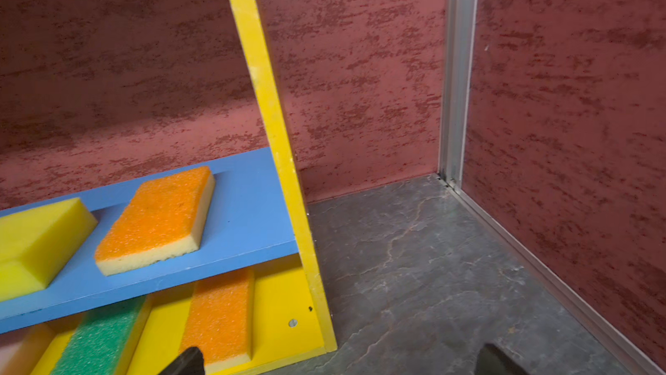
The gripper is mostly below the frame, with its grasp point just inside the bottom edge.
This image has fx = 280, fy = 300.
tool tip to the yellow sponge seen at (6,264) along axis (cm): 9.4
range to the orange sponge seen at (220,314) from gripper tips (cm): 25.5
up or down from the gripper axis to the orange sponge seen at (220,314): down
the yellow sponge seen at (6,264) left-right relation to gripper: left
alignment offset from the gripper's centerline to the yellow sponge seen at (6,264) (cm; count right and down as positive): [-22.4, 3.4]
